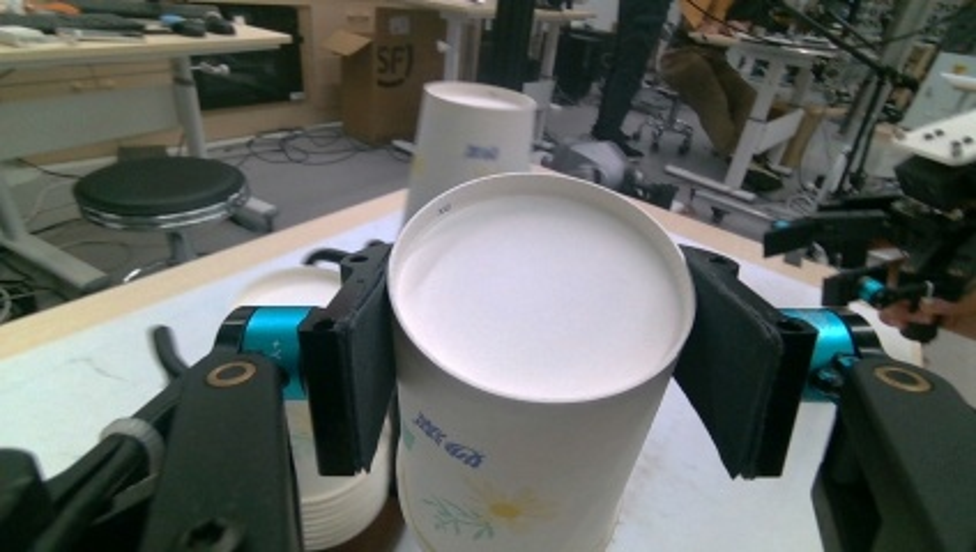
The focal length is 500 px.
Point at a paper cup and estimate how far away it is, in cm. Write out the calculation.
Pixel: (475, 123)
Opposite edges: (414, 145), (528, 164)
Span in pixels = √((528 - 414)² + (164 - 145)²) = 116 px
True span ≈ 5.5 cm
Distance = focal length × true span / span in pixels = 500 × 5.5 / 116 = 23.7 cm
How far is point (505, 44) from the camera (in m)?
1.378
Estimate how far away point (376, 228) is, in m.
0.542
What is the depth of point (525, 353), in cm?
8.4
